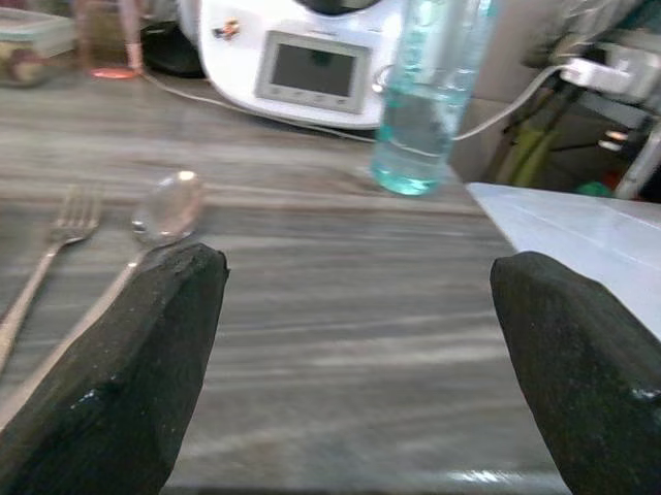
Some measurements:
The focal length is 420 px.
Distance from camera: which is greater, the spoon @ 166,211 or the point at 399,56? point at 399,56
Find the distance between the point at 551,116 and the camera. Report lengths in centimeters. Leave out the unit. 63.9
Camera distance of the point at 614,298, in centimeters? Leave out the unit. 7.2
So how far away from us is the point at 244,168 in this picture, in centimeters? Leave out the unit. 38.0
Which one is farther, camera-wise: the point at 581,328 or the point at 98,41? point at 98,41
how far is it the spoon @ 166,211 to the point at 244,168
Report lengths in centimeters. Leave out the unit. 12.1
Where along the depth axis is the point at 170,110, counting from the camera, in centimeters? Leave out the unit. 48.5
What is the Euclidean distance between the point at 581,328 and the point at 98,41, in centimeters? Leave out the unit. 66.3
